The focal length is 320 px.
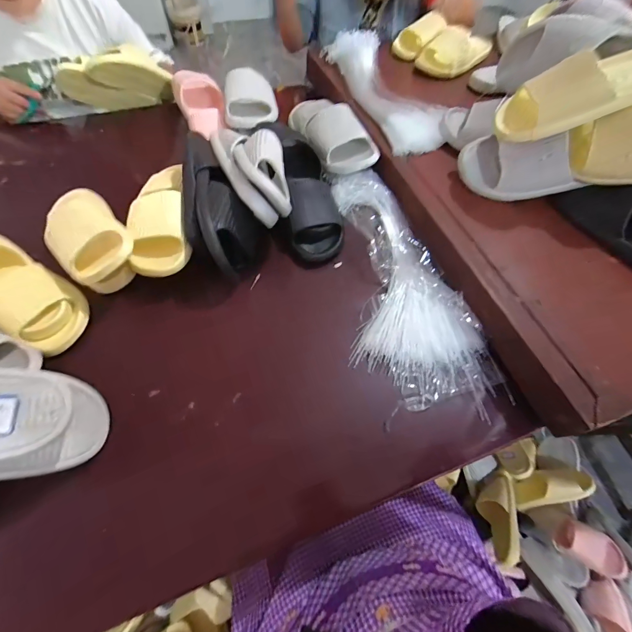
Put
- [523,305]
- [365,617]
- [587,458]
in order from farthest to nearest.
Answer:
[587,458] > [523,305] > [365,617]

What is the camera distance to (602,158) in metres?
0.532

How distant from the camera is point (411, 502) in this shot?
534 millimetres

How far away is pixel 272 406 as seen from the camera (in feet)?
1.937

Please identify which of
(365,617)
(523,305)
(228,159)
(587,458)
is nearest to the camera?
(365,617)

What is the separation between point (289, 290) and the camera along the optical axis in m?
0.582

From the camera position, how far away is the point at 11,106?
711 millimetres

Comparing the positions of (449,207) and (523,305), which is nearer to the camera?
(523,305)

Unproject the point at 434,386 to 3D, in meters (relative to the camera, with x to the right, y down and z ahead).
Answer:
(0.171, 0.102, 0.461)

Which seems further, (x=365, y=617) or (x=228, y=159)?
(x=228, y=159)

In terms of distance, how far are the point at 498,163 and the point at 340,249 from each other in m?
0.298

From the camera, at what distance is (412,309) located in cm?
50.1

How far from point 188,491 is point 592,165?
891 mm

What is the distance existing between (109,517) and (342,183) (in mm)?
682

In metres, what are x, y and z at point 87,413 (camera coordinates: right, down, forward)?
(-0.280, 0.120, 0.392)

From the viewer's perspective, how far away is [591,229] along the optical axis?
53.2 centimetres

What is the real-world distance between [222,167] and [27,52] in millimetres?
666

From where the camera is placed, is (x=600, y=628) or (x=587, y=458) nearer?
(x=600, y=628)

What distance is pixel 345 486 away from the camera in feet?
1.836

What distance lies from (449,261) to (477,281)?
0.068 metres

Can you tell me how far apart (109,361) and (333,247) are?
41.5cm

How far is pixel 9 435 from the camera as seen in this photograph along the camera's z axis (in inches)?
12.21

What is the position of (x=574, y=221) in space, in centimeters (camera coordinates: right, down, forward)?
(44.3, -16.2, 54.7)
